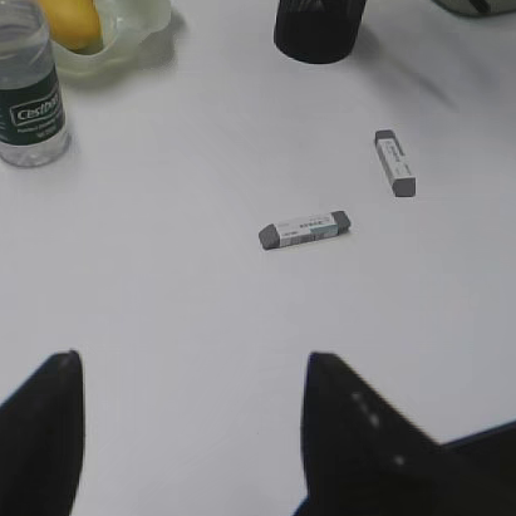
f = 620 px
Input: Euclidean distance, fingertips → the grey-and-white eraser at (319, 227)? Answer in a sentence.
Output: I estimate 13.1 inches.
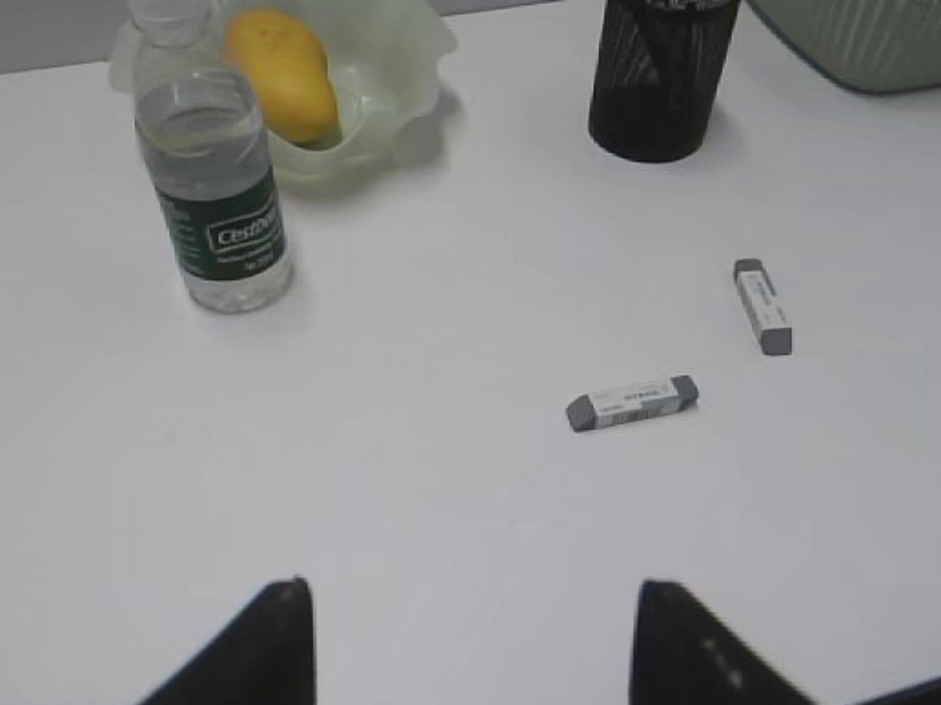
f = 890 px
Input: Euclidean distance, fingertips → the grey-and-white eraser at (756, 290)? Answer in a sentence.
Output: I estimate 16.3 inches.
